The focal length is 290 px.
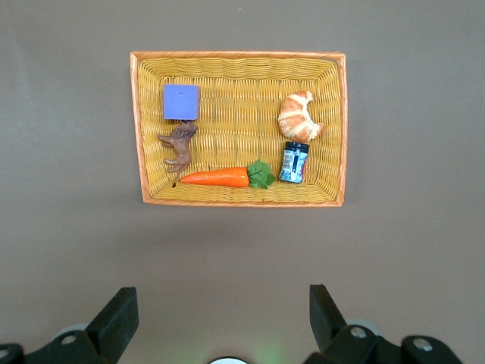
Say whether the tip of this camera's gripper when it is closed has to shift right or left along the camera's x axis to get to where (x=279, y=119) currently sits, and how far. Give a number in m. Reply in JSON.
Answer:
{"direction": "right", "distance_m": 0.079}

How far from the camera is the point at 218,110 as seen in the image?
599 millimetres

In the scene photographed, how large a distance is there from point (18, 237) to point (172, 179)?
378 millimetres

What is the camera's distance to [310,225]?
634 millimetres

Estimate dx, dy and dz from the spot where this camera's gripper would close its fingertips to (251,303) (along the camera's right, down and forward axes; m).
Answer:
(0.028, 0.211, 0.499)

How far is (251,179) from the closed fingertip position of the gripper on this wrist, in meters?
0.434

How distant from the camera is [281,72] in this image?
1.833ft

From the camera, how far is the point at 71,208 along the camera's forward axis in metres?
0.637

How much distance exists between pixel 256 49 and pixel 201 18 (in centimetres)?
12.4

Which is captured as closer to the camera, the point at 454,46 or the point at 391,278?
the point at 454,46

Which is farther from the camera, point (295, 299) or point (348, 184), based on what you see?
point (295, 299)

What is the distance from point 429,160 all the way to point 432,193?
2.78 inches

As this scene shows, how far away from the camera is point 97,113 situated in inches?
23.88

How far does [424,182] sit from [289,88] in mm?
348

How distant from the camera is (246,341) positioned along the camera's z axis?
0.677 meters

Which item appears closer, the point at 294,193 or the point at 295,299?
the point at 294,193

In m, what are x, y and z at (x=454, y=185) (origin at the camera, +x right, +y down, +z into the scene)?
(0.445, 0.005, 0.615)

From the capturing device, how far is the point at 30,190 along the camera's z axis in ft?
2.075

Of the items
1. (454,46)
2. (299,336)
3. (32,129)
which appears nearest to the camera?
(454,46)

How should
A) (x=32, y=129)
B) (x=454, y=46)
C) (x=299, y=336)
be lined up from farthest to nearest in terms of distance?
1. (x=299, y=336)
2. (x=32, y=129)
3. (x=454, y=46)

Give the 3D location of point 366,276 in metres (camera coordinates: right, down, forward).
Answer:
(0.272, 0.207, 0.649)

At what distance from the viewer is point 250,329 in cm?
67.2

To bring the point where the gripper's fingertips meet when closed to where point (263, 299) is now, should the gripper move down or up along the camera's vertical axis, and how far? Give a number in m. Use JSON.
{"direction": "down", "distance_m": 0.202}

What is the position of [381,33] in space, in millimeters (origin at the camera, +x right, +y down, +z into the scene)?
(270, -295, 573)

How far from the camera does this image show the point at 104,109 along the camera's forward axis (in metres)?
0.605

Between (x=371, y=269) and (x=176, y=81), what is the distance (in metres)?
0.579

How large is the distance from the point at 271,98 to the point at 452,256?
1.720 ft
